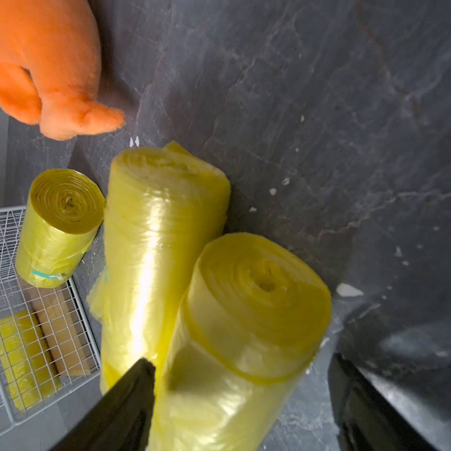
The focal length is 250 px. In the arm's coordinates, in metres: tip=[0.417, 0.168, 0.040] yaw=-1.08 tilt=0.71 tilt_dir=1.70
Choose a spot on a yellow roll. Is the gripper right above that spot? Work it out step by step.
Yellow roll: at (65, 205)
Going straight down, the gripper lands at: (248, 370)
Offset right in the picture: about -0.169 m
Offset up in the picture: about 0.042 m
Picture right, in the arm's axes = (cos(yaw), sin(yaw)) = (cos(-1.08), sin(-1.08)) = (0.471, -0.882)
Picture up, in the arm's axes = (-sin(yaw), cos(yaw)) = (0.882, 0.471)
Move = offset right * picture right + offset up * picture up = -0.169 * (0.471, -0.882) + 0.042 * (0.882, 0.471) = (-0.043, 0.169) m
Target = tip + move = (0.417, 0.168) + (-0.043, 0.169) = (0.374, 0.337) m
Distance to move = sqrt((-0.043)^2 + 0.169^2) = 0.174 m
Lined up (within 0.02 m)? 0.174 >= 0.02, so no
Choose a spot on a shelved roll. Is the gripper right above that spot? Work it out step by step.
Shelved roll: at (168, 201)
Going straight down, the gripper lands at: (248, 370)
Offset right in the picture: about -0.026 m
Offset up in the picture: about 0.059 m
Picture right, in the arm's axes = (cos(yaw), sin(yaw)) = (cos(-1.08), sin(-1.08)) = (0.471, -0.882)
Picture up, in the arm's axes = (-sin(yaw), cos(yaw)) = (0.882, 0.471)
Move = offset right * picture right + offset up * picture up = -0.026 * (0.471, -0.882) + 0.059 * (0.882, 0.471) = (0.040, 0.051) m
Target = tip + move = (0.417, 0.168) + (0.040, 0.051) = (0.457, 0.219) m
Distance to move = sqrt(0.040^2 + 0.051^2) = 0.065 m
Lined up (within 0.02 m)? 0.065 >= 0.02, so no
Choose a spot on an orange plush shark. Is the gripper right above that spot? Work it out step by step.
Orange plush shark: at (10, 53)
Going straight down, the gripper lands at: (248, 370)
Offset right in the picture: about -0.163 m
Offset up in the picture: about 0.129 m
Picture right, in the arm's axes = (cos(yaw), sin(yaw)) = (cos(-1.08), sin(-1.08)) = (0.471, -0.882)
Picture up, in the arm's axes = (-sin(yaw), cos(yaw)) = (0.882, 0.471)
Move = offset right * picture right + offset up * picture up = -0.163 * (0.471, -0.882) + 0.129 * (0.882, 0.471) = (0.037, 0.205) m
Target = tip + move = (0.417, 0.168) + (0.037, 0.205) = (0.454, 0.373) m
Distance to move = sqrt(0.037^2 + 0.205^2) = 0.208 m
Lined up (within 0.02 m)? 0.208 >= 0.02, so no
